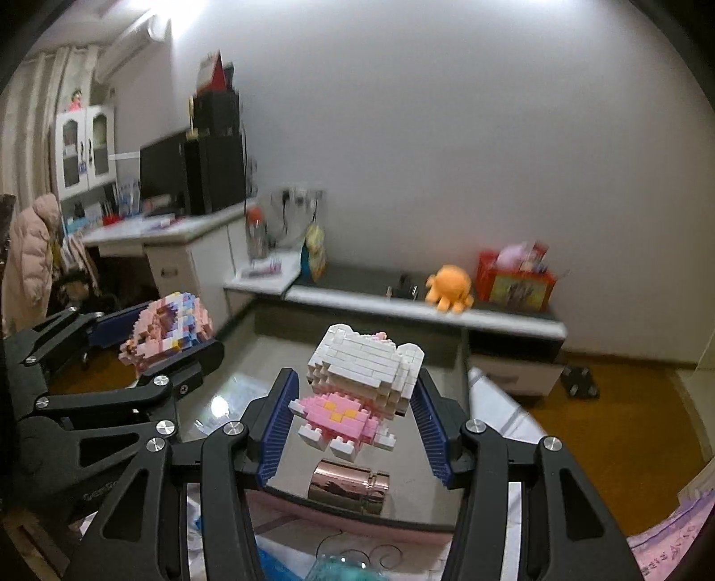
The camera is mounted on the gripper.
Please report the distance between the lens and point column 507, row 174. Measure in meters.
0.937 m.
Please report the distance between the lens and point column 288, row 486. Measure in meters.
0.189 m.
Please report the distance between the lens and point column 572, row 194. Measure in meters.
0.871 m.
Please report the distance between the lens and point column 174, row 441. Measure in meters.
0.067 m.
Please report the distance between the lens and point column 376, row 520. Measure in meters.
0.130 m.
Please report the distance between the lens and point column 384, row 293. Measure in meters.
1.081 m.
